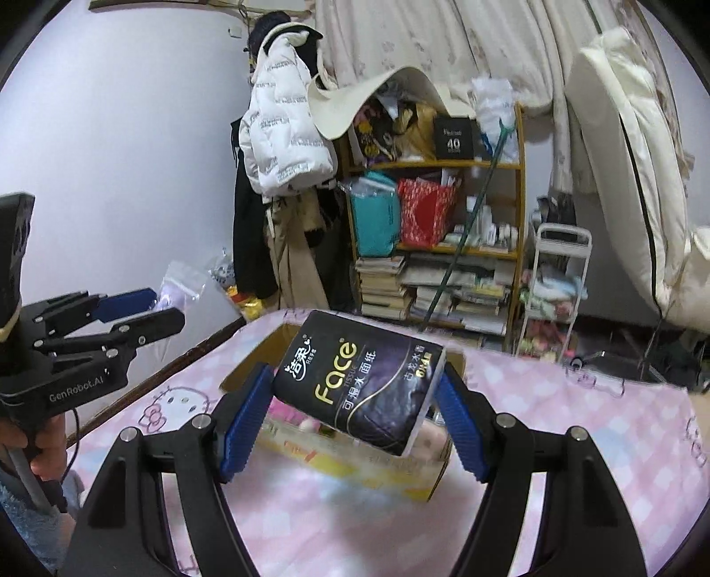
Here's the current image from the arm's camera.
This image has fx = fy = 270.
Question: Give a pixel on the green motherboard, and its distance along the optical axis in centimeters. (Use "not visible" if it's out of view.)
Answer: not visible

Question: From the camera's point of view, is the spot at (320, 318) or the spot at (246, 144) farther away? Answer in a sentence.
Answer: My answer is the spot at (246, 144).

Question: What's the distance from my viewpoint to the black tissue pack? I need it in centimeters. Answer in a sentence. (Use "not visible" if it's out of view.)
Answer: The camera is 10.0 cm from the black tissue pack.

